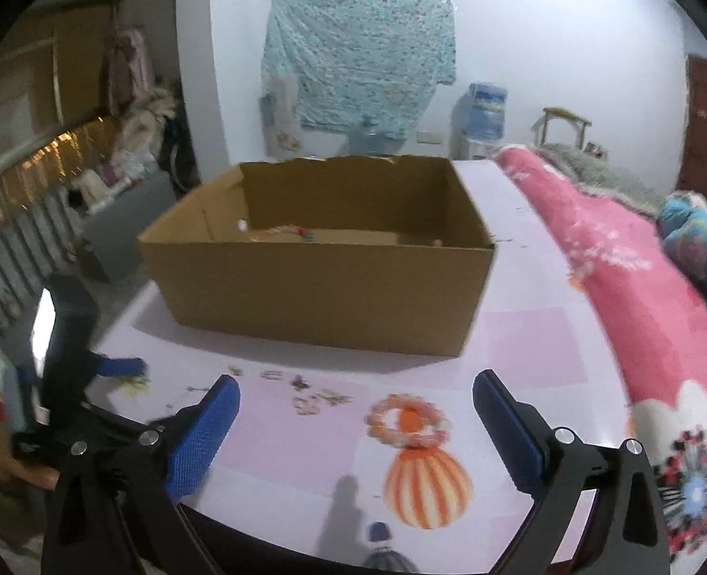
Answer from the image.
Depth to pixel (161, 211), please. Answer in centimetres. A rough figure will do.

127

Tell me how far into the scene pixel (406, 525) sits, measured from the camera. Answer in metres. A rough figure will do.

0.14

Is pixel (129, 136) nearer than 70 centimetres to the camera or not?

No

